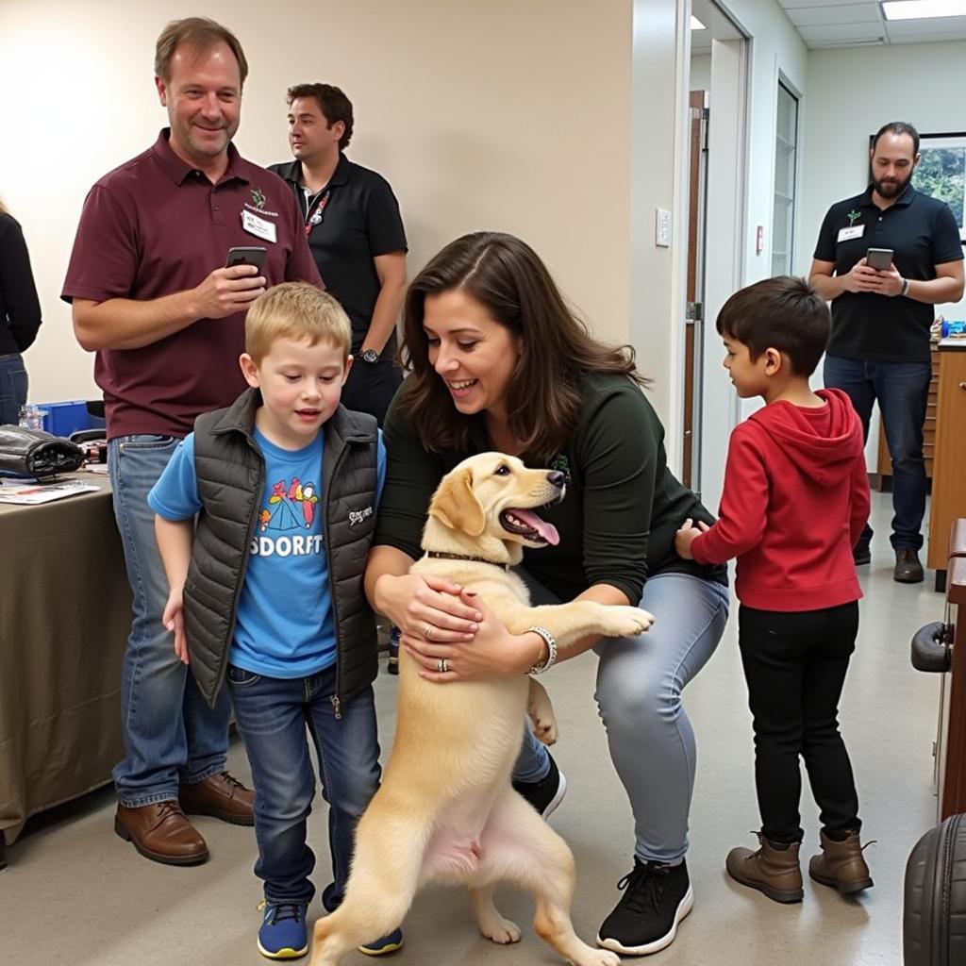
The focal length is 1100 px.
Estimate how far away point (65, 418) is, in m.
3.48
